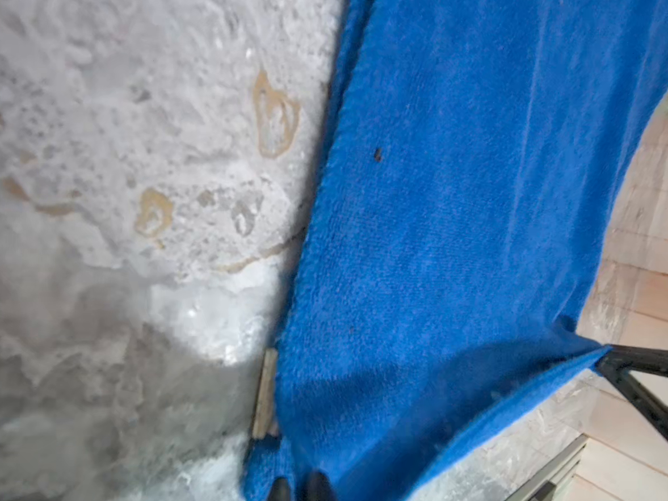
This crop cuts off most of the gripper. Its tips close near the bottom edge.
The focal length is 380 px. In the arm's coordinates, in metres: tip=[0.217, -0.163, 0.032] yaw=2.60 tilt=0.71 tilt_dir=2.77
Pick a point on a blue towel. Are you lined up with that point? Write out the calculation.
Blue towel: at (520, 42)
Going straight down, the gripper lands at: (250, 448)
Gap right in the picture ~ 0.104 m
Gap up in the picture ~ 0.105 m
Picture right, in the arm's axes = (cos(yaw), sin(yaw)) = (cos(2.60), sin(2.60)) = (-0.857, 0.516)
Picture up, in the arm's axes = (-sin(yaw), cos(yaw)) = (-0.516, -0.857)
Move = gap right * picture right + gap up * picture up = 0.104 * (-0.857, 0.516) + 0.105 * (-0.516, -0.857) = (-0.143, -0.036) m
Target = tip + move = (0.217, -0.163) + (-0.143, -0.036) = (0.074, -0.199) m
Distance to move = sqrt((-0.143)**2 + (-0.036)**2) = 0.147 m
Lined up (within 0.02 m)? 0.147 >= 0.02, so no
